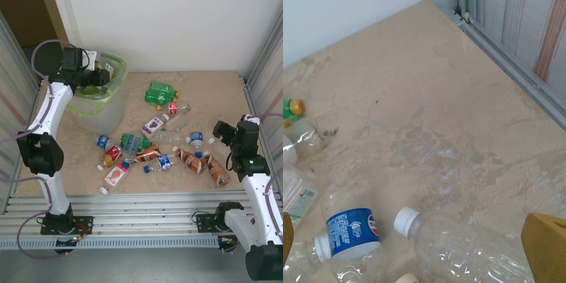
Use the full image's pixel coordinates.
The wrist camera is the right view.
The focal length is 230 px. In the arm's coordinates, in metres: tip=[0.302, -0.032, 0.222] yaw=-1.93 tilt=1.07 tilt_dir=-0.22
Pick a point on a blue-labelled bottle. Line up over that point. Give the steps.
Blue-labelled bottle: pixel (349, 230)
Where the gripper would land: (447, 263)
Error right in the image ≈ -0.105 m
Error up in the image ≈ 0.034 m
Image right, in the arm's axes = (cos(yaw), sin(yaw)) = (cos(-1.93), sin(-1.93)) = (-0.352, -0.936)
Image up, in the arm's axes = (-sin(yaw), cos(yaw)) = (0.936, -0.352)
Move = error right × image right + error up × image up = -0.105 × (-0.352, -0.936) + 0.034 × (0.936, -0.352) = (0.069, 0.086) m
New position = tip + move = (0.302, -0.032) + (0.069, 0.086) = (0.371, 0.054) m
Distance to move = √(0.069² + 0.086²) = 0.110 m
Lined up already (within 0.02 m)? 0.110 ≥ 0.02, so no
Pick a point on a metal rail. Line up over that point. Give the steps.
Metal rail: pixel (525, 76)
Where the gripper would land: (447, 263)
Error right in the image ≈ 0.164 m
Error up in the image ≈ 0.312 m
Image right, in the arm's axes = (cos(yaw), sin(yaw)) = (cos(-1.93), sin(-1.93)) = (-0.352, -0.936)
Image up, in the arm's axes = (-sin(yaw), cos(yaw)) = (0.936, -0.352)
Move = error right × image right + error up × image up = 0.164 × (-0.352, -0.936) + 0.312 × (0.936, -0.352) = (0.234, -0.263) m
New position = tip + move = (0.302, -0.032) + (0.234, -0.263) = (0.536, -0.295) m
Distance to move = √(0.234² + (-0.263)²) = 0.352 m
Lined up already (within 0.02 m)? 0.352 ≥ 0.02, so no
